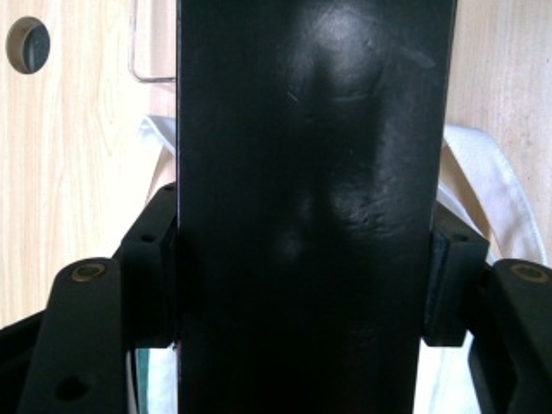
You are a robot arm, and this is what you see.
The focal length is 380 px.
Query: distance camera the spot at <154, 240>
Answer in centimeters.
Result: It's about 7.9 cm away.
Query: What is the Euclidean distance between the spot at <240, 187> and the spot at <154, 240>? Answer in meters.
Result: Estimated: 0.022 m.
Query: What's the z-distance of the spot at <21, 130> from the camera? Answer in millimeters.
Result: 333 mm.
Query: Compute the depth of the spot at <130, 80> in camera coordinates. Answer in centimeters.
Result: Maybe 30.3 cm.
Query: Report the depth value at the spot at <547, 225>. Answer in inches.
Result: It's 9.5 in away.
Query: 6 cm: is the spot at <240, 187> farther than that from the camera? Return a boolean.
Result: True
